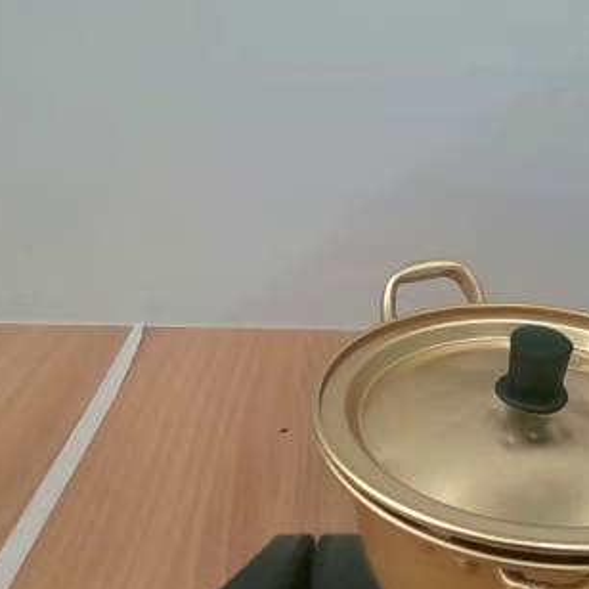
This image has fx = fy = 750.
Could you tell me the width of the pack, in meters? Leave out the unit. Not visible
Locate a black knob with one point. (536, 370)
